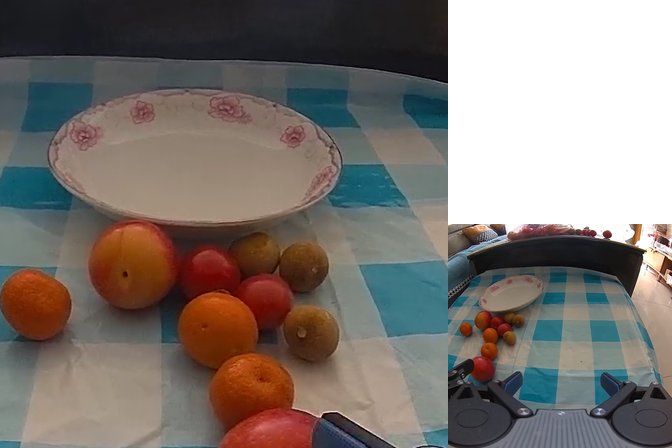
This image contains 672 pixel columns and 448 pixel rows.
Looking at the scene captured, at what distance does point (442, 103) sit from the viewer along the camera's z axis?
0.483m

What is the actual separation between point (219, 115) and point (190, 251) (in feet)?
0.534

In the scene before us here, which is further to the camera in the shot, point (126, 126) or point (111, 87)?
point (111, 87)

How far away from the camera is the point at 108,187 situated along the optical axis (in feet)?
1.133

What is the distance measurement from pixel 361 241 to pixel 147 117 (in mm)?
188

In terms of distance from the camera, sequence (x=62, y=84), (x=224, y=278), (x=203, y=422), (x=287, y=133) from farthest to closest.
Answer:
1. (x=62, y=84)
2. (x=287, y=133)
3. (x=224, y=278)
4. (x=203, y=422)

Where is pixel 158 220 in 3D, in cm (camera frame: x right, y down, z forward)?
(-3.3, -0.2, 27.2)

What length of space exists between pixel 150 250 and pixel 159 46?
270 millimetres

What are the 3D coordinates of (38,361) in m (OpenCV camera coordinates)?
(-0.085, 0.063, 0.234)

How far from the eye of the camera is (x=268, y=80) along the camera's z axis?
1.555 ft

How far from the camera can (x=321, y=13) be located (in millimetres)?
461

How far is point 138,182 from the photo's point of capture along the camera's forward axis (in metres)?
0.355

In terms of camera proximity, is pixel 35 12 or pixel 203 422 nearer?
pixel 203 422

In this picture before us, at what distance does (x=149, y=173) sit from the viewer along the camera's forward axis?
365 millimetres

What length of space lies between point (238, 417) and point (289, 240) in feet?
0.472

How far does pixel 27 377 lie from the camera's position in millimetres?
226

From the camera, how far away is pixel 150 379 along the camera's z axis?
23.1 centimetres

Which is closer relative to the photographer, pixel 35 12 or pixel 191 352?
pixel 191 352

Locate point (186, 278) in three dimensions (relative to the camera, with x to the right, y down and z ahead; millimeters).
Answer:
(-18, 26, 262)

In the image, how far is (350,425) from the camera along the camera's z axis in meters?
0.129

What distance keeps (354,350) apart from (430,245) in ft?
0.356

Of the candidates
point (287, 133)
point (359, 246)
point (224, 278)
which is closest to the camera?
point (224, 278)

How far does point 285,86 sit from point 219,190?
16.8 centimetres
